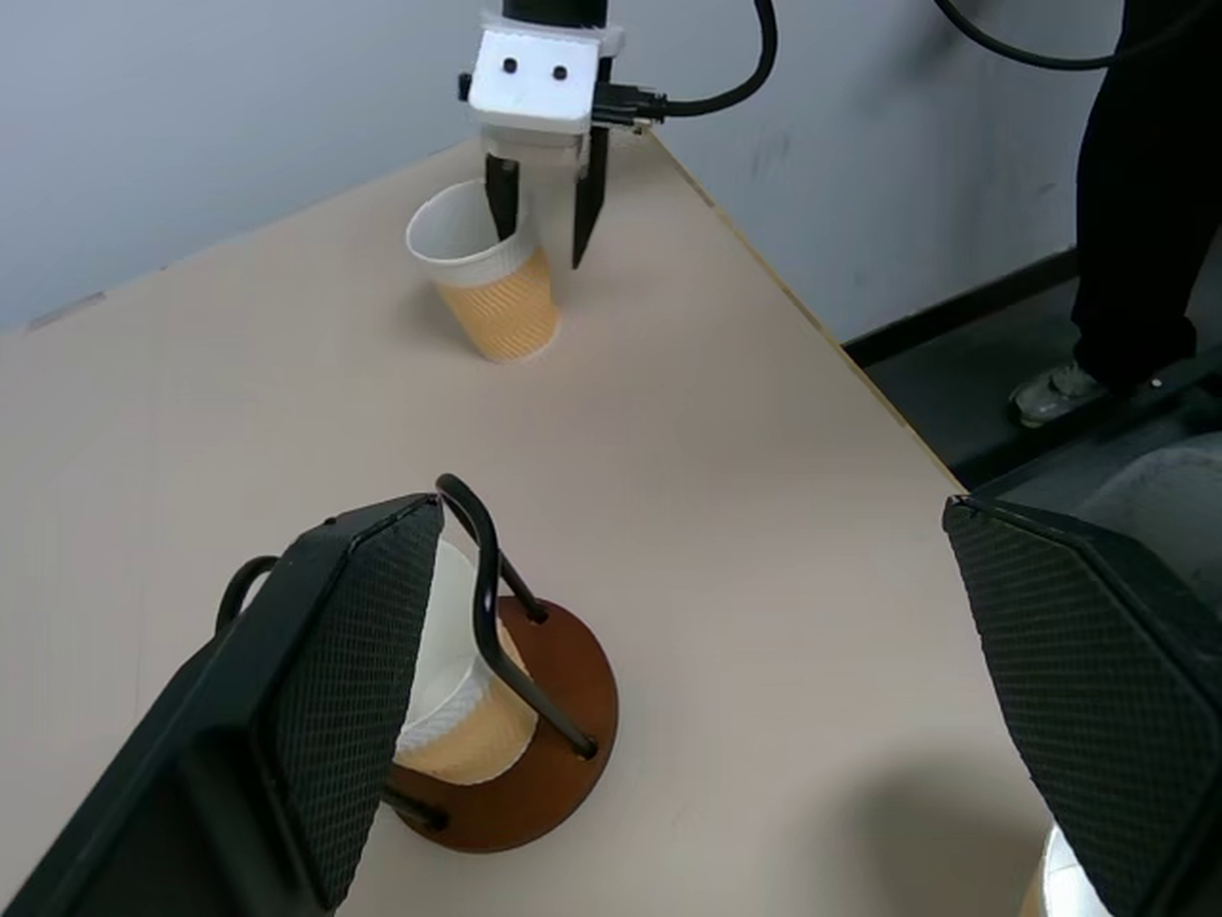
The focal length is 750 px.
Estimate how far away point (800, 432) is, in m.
0.368
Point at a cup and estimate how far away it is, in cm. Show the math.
Location: (493, 285)
Edge pixels: (442, 191), (547, 344)
Size in pixels = √((547 − 442)² + (344 − 191)²) = 186 px
True size ≈ 10.1 cm
Distance from the camera = focal length × true size ÷ size in pixels = 750 × 10.1 ÷ 186 = 40.7 cm
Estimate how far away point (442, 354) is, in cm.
45.4
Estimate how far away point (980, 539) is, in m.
0.094
